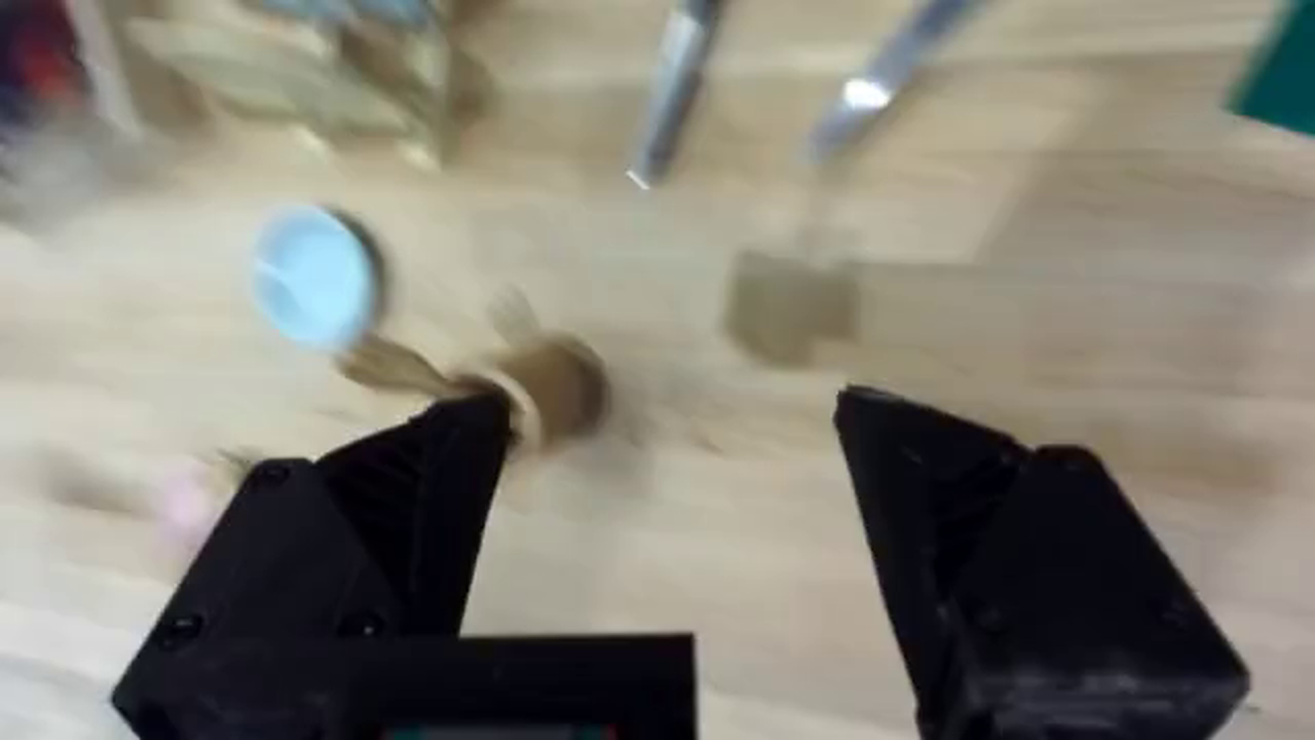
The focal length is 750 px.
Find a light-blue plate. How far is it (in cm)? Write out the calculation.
Position in the image: (317, 278)
Edges: (316, 208), (316, 348)
Size in the image = 348 - 208 = 140 px
True size ≈ 7.9 cm
Distance = focal length · true size / size in the image = 750 · 7.9 / 140 = 42.3 cm
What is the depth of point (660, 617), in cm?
40.2
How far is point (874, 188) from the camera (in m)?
0.328
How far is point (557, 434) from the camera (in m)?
0.358
